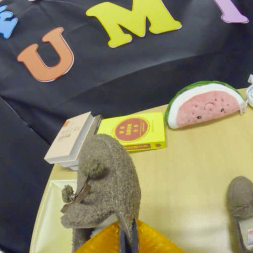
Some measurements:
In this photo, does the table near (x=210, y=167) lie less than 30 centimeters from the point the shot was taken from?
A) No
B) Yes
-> A) No
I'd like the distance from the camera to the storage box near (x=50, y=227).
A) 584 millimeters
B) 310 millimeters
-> B) 310 millimeters
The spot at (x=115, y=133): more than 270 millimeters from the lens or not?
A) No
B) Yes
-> B) Yes
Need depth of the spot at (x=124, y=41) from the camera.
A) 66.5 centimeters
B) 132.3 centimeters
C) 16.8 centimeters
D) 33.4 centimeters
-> A) 66.5 centimeters
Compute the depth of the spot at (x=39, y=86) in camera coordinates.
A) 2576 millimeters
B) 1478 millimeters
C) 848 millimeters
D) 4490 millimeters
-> C) 848 millimeters
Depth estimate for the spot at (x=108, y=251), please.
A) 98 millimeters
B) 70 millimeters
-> B) 70 millimeters
